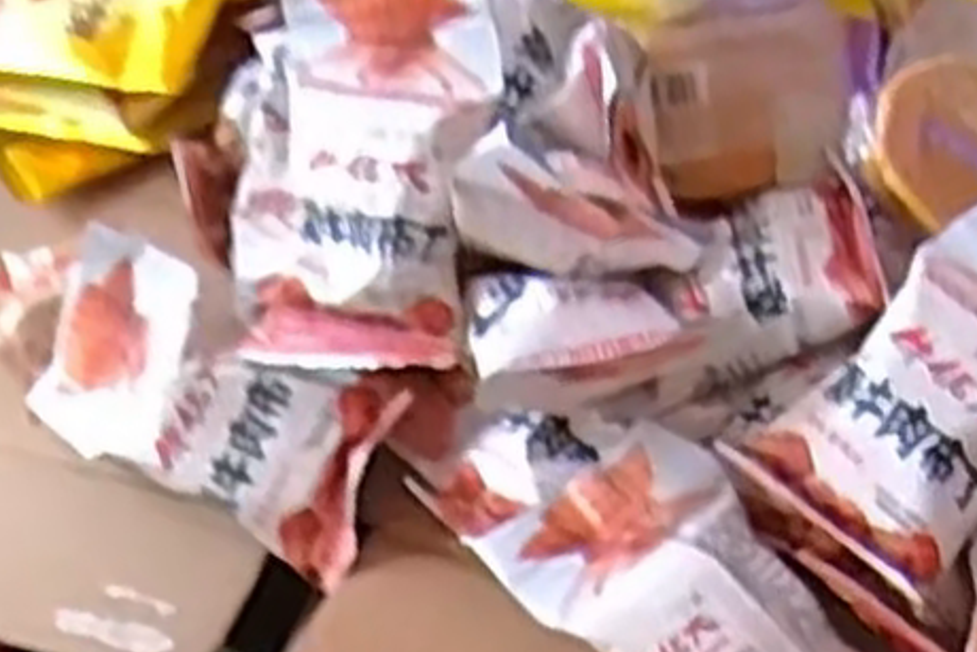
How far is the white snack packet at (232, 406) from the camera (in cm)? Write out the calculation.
Opposite edges: (58, 314), (362, 483)
Actual span ≈ 12.2 cm
Apparent span = √((362 - 58)² + (483 - 314)²) = 348 px
Focal length ≈ 1500 px
Distance from the camera = focal length · actual span / apparent span = 1500 · 12.2 / 348 = 52.6 cm
